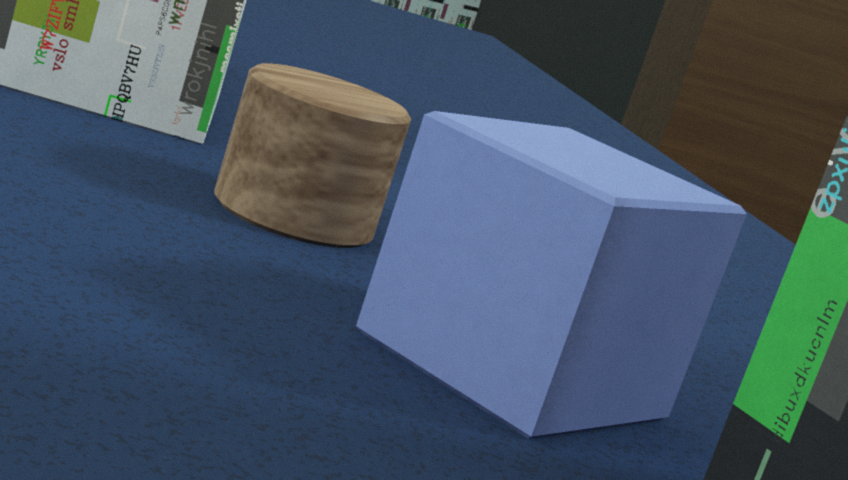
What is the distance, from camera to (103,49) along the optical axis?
1.380 feet

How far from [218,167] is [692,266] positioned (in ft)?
0.519

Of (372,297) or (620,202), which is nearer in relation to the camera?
(620,202)

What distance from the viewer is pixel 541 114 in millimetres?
704

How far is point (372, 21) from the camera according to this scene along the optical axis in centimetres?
84.4

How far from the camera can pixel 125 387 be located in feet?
0.820

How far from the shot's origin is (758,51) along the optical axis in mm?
2386

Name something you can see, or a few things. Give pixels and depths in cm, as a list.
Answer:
- cylinder (311,156): 36.1 cm

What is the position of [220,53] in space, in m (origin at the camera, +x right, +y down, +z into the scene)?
(-0.058, -0.053, 0.423)

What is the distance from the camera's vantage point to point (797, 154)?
2463 millimetres

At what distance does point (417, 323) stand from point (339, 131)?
0.240 feet

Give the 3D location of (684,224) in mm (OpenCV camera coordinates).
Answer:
(51, -3, 294)

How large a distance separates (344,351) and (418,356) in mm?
15

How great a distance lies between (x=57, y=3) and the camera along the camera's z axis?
41.6 centimetres

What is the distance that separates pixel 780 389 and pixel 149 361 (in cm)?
11.0

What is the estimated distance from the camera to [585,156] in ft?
1.011

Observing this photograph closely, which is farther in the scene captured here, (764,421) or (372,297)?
(372,297)

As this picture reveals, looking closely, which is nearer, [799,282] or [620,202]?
[799,282]
